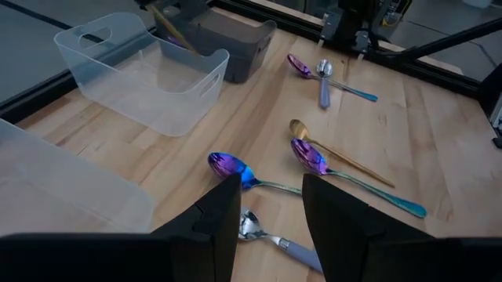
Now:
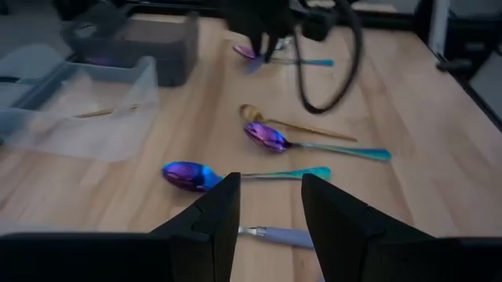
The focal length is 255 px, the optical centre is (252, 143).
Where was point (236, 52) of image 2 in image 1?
[298, 68]
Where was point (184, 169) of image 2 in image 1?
[227, 162]
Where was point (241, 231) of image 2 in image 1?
[262, 236]
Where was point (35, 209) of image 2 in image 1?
[89, 154]
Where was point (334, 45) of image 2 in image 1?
[393, 90]
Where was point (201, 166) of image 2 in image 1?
[244, 164]
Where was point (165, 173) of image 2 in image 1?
[209, 160]
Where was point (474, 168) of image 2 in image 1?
out of view
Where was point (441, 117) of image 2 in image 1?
[488, 193]
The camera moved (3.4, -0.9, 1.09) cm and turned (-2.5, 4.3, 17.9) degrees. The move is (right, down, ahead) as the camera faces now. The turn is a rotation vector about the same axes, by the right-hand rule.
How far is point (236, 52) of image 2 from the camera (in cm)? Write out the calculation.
Match in image 1: (298, 68)
Lens distortion: small
With the camera's turn undone = (298, 68) rotated by (2.5, -4.3, -17.9) degrees = (252, 49)
Shift in x = 252 - 236 = 16 px
Pixels from centre = 252 - 252 = 0 px
Depth = (focal length · move right - pixels from centre · move ahead) / shift = (255 · 3.4 - 0 · 1.09) / 16 = (867 - 0) / 16 = 867 / 16 = 54.2 cm
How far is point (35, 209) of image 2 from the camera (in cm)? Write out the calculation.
Match in image 1: (89, 154)
Lens distortion: small
With the camera's turn undone = (89, 154) rotated by (2.5, -4.3, -17.9) degrees = (72, 198)
Shift in x = 72 - 35 = 37 px
Pixels from centre = 72 - 252 = -180 px
Depth = (focal length · move right - pixels from centre · move ahead) / shift = (255 · 3.4 - (-180) · 1.09) / 37 = (867 - (-196.2)) / 37 = 1063.2 / 37 = 28.7 cm
